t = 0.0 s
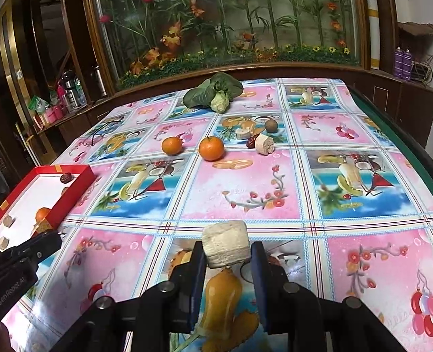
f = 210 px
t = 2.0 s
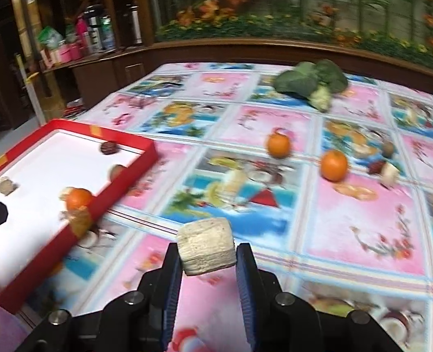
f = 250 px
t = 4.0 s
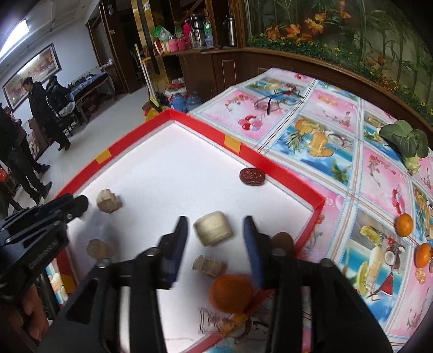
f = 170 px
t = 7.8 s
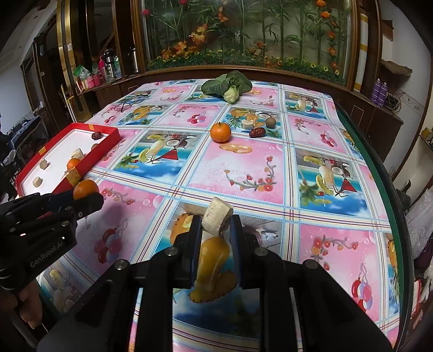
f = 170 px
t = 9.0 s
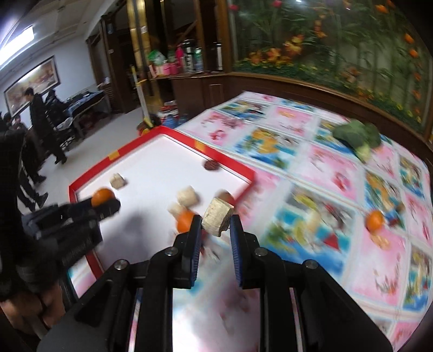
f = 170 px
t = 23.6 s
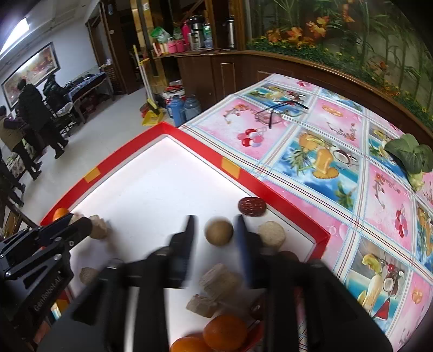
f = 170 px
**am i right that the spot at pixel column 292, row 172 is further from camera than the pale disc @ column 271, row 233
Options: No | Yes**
Yes

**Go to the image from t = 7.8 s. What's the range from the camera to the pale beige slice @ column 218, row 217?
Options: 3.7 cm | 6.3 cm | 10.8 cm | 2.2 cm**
10.8 cm

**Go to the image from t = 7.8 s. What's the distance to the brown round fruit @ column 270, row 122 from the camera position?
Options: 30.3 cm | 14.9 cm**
30.3 cm

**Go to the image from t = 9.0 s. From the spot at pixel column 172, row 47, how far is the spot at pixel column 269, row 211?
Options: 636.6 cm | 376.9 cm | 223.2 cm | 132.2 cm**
223.2 cm

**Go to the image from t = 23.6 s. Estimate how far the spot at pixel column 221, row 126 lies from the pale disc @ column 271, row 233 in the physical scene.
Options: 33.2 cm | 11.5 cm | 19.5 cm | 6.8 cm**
19.5 cm

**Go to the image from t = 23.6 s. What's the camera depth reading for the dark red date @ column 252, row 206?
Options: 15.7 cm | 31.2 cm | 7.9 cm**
15.7 cm

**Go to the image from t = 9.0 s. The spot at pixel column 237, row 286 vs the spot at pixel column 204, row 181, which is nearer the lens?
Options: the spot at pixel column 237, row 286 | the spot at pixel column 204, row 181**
the spot at pixel column 237, row 286

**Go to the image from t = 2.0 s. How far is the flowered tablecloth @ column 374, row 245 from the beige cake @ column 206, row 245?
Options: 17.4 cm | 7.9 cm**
17.4 cm

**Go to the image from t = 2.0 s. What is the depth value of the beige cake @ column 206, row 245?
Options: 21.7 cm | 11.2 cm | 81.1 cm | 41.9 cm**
11.2 cm

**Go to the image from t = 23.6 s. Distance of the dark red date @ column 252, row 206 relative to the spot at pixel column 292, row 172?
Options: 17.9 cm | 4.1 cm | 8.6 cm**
8.6 cm

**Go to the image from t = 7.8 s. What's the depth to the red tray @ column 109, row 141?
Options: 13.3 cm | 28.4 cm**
28.4 cm

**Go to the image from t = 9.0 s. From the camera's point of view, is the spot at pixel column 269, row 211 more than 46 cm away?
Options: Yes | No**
No

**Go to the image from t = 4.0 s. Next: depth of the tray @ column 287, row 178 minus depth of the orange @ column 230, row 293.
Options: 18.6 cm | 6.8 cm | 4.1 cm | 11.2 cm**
6.8 cm

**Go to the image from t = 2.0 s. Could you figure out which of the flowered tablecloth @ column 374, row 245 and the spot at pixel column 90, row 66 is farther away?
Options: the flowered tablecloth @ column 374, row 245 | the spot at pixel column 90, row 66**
the spot at pixel column 90, row 66

